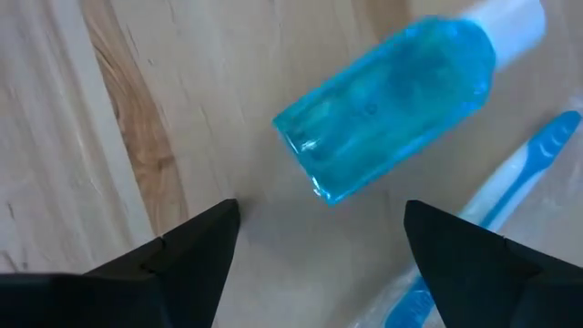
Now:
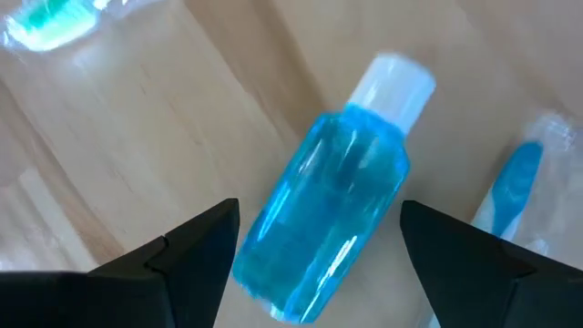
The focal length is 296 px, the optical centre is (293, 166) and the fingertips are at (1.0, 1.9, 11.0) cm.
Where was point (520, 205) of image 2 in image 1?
[549, 161]
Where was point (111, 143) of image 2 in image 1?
out of view
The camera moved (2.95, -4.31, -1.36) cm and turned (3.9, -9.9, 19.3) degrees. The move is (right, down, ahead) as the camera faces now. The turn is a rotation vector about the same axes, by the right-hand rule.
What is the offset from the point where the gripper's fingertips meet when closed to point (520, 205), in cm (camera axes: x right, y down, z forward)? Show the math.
Match in image 1: (549, 161)
Lens distortion: small
With the camera's turn undone = (549, 161) rotated by (-3.9, 9.9, -19.3) degrees = (634, 73)
Disparity in y = 73 - 205 = -132 px
Pixels from centre = 73 - 166 = -93 px
Depth = (focal length * move down - pixels from centre * move ahead) / disparity = (296 * (-4.31) - (-93) * (-1.36)) / (-132) = (-1275.76 - 126.48) / (-132) = -1402.24 / (-132) = 10.6 cm
Right of the camera = (x - centre x) * depth / focal length = (520 - 293) * 10.6 / 296 = 8.1 cm
Down from the camera = (y - centre y) * depth / focal length = (205 - 166) * 10.6 / 296 = 1.4 cm
Offset = (right, down, depth) - fingertips = (8.1, 1.4, 10.6) - (1.0, 1.9, 11.0) = (7.1, -0.5, -0.4) cm
Would the fingertips close on that exact spot? no
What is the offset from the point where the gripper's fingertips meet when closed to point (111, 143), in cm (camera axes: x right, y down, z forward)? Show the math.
Match in image 1: out of view, so can't triangulate
Depth: about 12.2 cm
Right of the camera = (x - centre x) * depth / focal length = (111 - 293) * 12.2 / 296 = -7.5 cm
Down from the camera = (y - centre y) * depth / focal length = (143 - 166) * 12.2 / 296 = -0.9 cm
Offset = (right, down, depth) - fingertips = (-7.5, -0.9, 12.2) - (1.0, 1.9, 11.0) = (-8.5, -2.8, 1.2) cm
Would the fingertips close on that exact spot? no
